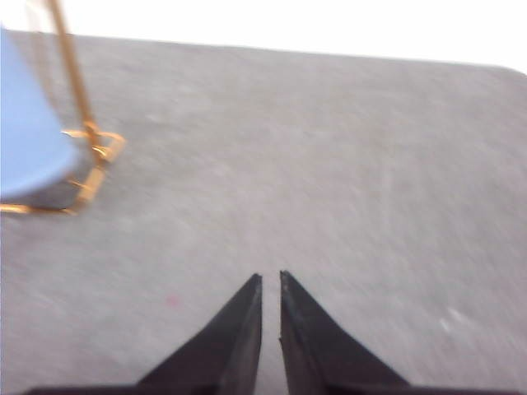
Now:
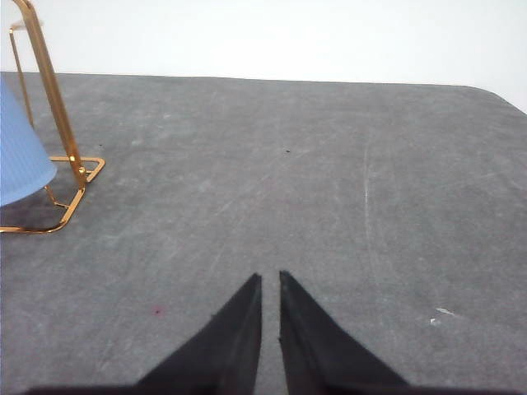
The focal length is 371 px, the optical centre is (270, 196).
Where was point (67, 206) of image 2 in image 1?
[84, 186]
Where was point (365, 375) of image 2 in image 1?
on the gripper
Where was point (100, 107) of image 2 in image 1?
[118, 77]
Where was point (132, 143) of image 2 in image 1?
[150, 118]
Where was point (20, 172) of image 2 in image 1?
[38, 155]
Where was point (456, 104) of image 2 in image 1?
[487, 86]
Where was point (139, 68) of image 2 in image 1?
[157, 34]
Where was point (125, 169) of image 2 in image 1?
[142, 148]
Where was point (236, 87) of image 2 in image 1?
[256, 58]
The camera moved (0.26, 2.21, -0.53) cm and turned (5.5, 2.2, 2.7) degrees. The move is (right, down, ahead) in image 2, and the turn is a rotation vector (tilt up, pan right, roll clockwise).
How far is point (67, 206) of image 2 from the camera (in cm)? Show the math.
In image 1: (84, 186)
Lens distortion: small
Corrected for the turn = (84, 186) rotated by (-5.5, -2.2, -2.7) degrees = (66, 231)
Shift in y = 231 - 206 = 25 px
Pixels from centre = 231 - 196 = 35 px
Depth = (focal length × move down - pixels from centre × move ahead) / shift = (371 × 2.21 - 35 × (-0.53)) / 25 = (819.91 - (-18.55)) / 25 = 838.46 / 25 = 33.5 cm
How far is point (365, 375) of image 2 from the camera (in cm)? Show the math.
In image 1: it moves with the camera, so can't triangulate
Depth ≈ 7.0 cm
